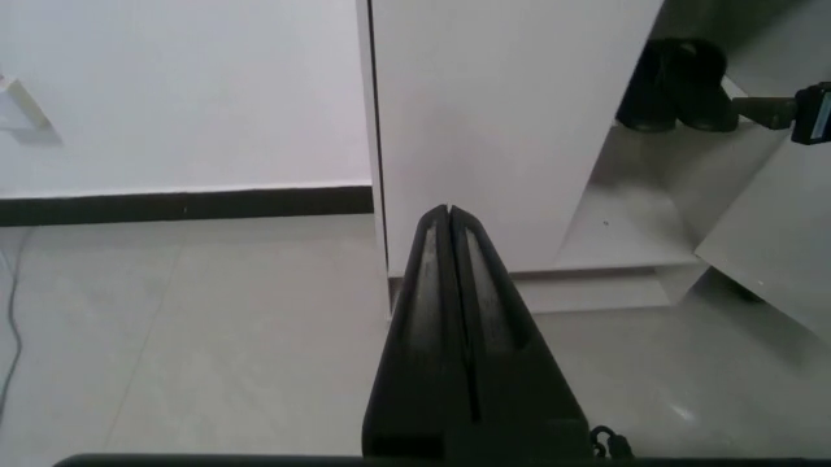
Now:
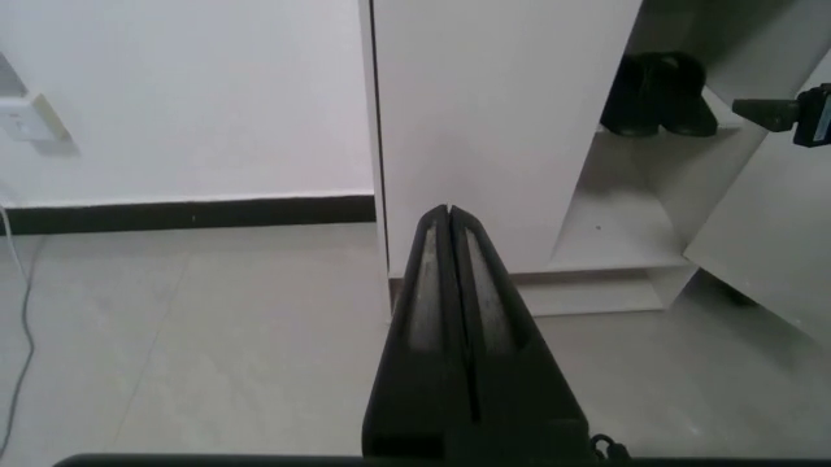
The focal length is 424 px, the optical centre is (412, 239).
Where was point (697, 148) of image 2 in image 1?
[714, 142]
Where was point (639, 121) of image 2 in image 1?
[655, 114]
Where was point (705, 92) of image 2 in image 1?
[725, 83]
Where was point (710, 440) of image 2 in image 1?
[716, 441]
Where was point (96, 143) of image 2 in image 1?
[80, 132]
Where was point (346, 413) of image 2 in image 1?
[344, 413]
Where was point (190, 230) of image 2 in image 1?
[181, 221]
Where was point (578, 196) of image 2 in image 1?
[588, 192]
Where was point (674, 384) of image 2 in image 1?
[680, 383]
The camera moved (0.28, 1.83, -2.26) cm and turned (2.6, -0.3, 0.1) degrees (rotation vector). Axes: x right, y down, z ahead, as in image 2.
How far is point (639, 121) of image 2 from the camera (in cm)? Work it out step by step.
In image 1: (655, 114)
Lens distortion: small
Without the rotation = (655, 114) rotated by (-2.6, 0.3, -0.1) degrees = (655, 134)
Shift in x = 655 − 639 = 16 px
Pixels from centre = 655 − 412 = 243 px
Depth = (focal length × move right − pixels from centre × move ahead) ÷ shift = (424 × 0.28 − 243 × (-2.26)) ÷ 16 = (118.72 − (-549.18)) ÷ 16 = 667.9 ÷ 16 = 41.7 cm
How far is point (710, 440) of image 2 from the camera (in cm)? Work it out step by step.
In image 1: (716, 441)
Lens distortion: small
Without the rotation = (716, 441) rotated by (-2.6, 0.3, -0.1) degrees = (727, 465)
Shift in y = 465 − 440 = 25 px
Pixels from centre = 465 − 239 = 226 px
Depth = (focal length × move down − pixels from centre × move ahead) ÷ shift = (424 × 1.83 − 226 × (-2.26)) ÷ 25 = (775.92 − (-510.76)) ÷ 25 = 1286.68 ÷ 25 = 51.5 cm
